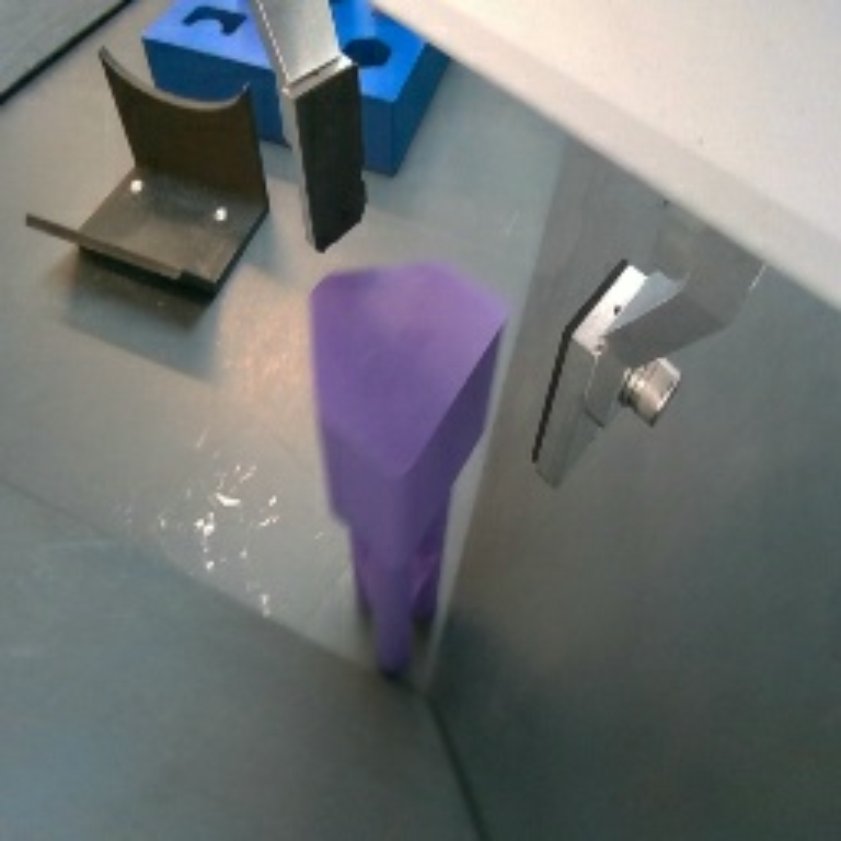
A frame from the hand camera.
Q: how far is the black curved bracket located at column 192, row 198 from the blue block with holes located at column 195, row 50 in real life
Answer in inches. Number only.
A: 4.0
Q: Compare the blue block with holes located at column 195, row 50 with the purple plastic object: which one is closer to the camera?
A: purple plastic object
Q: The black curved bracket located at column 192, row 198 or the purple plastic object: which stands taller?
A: purple plastic object
